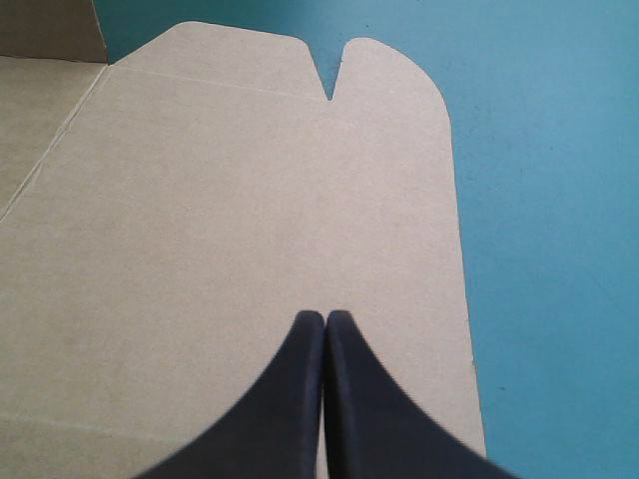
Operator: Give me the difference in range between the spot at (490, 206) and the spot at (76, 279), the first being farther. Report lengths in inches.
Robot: 3.0
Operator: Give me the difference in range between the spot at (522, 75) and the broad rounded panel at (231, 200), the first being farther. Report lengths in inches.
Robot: 5.6
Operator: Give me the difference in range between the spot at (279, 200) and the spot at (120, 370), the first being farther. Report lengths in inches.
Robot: 3.4
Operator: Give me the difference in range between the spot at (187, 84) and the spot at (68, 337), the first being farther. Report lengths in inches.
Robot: 5.8
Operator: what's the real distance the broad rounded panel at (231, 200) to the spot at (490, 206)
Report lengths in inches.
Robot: 7.2
